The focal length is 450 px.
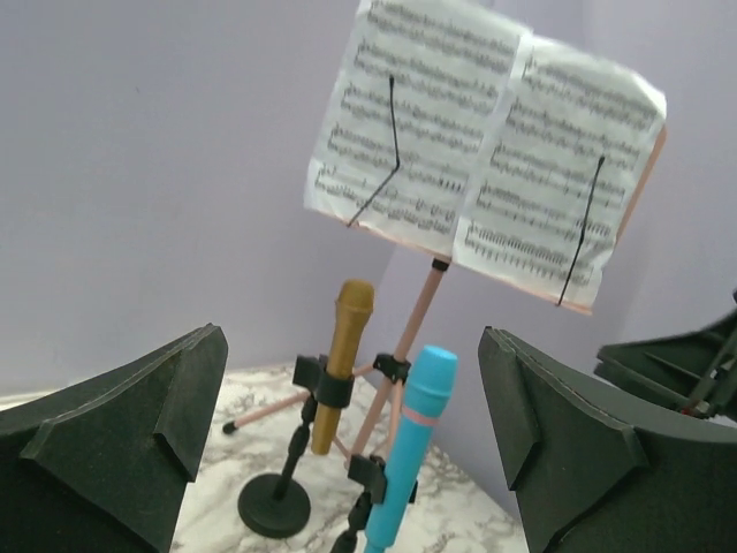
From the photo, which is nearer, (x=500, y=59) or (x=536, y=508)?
(x=536, y=508)

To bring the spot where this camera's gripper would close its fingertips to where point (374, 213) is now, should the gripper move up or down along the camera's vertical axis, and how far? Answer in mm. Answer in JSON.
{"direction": "up", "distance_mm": 105}

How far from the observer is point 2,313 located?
63.2 centimetres

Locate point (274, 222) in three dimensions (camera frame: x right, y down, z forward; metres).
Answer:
(-0.187, -0.113, 0.864)

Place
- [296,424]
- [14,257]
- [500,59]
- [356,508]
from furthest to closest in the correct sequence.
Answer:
[296,424]
[14,257]
[500,59]
[356,508]

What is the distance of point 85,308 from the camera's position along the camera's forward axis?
2.309ft

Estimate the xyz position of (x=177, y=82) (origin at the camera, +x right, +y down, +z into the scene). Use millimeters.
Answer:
(-280, -288, 645)

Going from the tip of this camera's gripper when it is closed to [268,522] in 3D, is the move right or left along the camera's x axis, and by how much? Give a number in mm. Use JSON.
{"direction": "left", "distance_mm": 140}

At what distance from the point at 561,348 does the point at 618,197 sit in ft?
1.12

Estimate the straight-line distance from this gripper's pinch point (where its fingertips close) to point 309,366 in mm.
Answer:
474

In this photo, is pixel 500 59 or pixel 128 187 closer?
pixel 500 59

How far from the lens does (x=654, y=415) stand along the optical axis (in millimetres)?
77

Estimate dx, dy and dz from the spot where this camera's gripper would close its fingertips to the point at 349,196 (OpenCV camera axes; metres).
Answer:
(-0.022, -0.126, 0.418)

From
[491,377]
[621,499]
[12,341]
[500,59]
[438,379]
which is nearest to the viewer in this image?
[621,499]

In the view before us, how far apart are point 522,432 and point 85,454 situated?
0.315ft

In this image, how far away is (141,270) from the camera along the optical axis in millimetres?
734

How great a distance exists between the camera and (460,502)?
839 millimetres

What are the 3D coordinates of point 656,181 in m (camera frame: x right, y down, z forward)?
(0.463, -0.164, 0.728)

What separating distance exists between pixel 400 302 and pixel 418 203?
0.55 m

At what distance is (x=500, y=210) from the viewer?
0.57 metres

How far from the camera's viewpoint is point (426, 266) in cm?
105.6

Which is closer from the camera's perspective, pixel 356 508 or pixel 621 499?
pixel 621 499

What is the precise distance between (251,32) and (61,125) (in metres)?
0.30

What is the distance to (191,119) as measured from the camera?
2.230 feet

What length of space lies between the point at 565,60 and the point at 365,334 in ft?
2.59

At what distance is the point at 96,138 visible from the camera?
0.61 metres

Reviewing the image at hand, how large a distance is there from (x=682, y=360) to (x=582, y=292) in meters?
0.22
